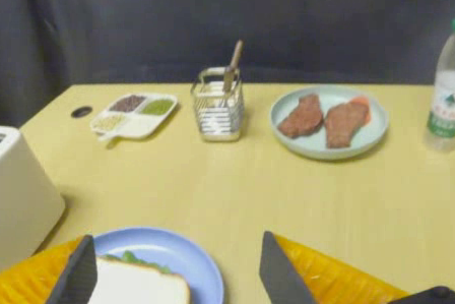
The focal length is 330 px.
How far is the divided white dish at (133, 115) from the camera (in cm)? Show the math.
Physical size ≈ 17.0 cm
Opposite edges: (90, 121), (172, 112)
Apparent size = √((172 − 90)² + (121 − 112)²) = 82 px
Distance = focal length × physical size / apparent size = 330 × 17.0 / 82 = 68.4 cm
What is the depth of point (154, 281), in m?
0.299
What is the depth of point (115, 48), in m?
0.933
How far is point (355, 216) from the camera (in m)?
0.359
